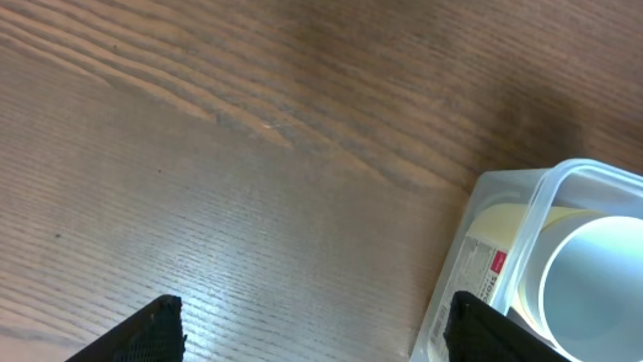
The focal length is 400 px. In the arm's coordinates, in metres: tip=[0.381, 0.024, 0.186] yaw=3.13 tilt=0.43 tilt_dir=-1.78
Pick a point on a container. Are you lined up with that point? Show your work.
Container: at (587, 185)
Going straight down, the gripper lands at: (281, 211)
Error right in the image ≈ 0.163 m
Error up in the image ≈ 0.025 m
Image right, in the arm's axes = (cos(yaw), sin(yaw)) = (cos(3.13), sin(3.13)) = (-1.000, 0.012)
Image up, in the arm's axes = (-sin(yaw), cos(yaw)) = (-0.012, -1.000)
Move = error right × image right + error up × image up = 0.163 × (-1.000, 0.012) + 0.025 × (-0.012, -1.000) = (-0.163, -0.023) m
New position = tip + move = (0.381, 0.024) + (-0.163, -0.023) = (0.218, 0.001) m
Length of the move = √((-0.163)² + (-0.023)²) = 0.165 m
Lined up (within 0.02 m)? 0.165 ≥ 0.02, so no
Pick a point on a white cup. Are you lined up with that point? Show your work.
White cup: at (605, 285)
Going straight down, the gripper lands at: (281, 211)
Error right in the image ≈ 0.186 m
Error up in the image ≈ -0.034 m
Image right, in the arm's axes = (cos(yaw), sin(yaw)) = (cos(3.13), sin(3.13)) = (-1.000, 0.012)
Image up, in the arm's axes = (-sin(yaw), cos(yaw)) = (-0.012, -1.000)
Move = error right × image right + error up × image up = 0.186 × (-1.000, 0.012) + (-0.034) × (-0.012, -1.000) = (-0.186, 0.036) m
New position = tip + move = (0.381, 0.024) + (-0.186, 0.036) = (0.195, 0.060) m
Length of the move = √((-0.186)² + 0.036²) = 0.189 m
Lined up (within 0.02 m)? 0.189 ≥ 0.02, so no
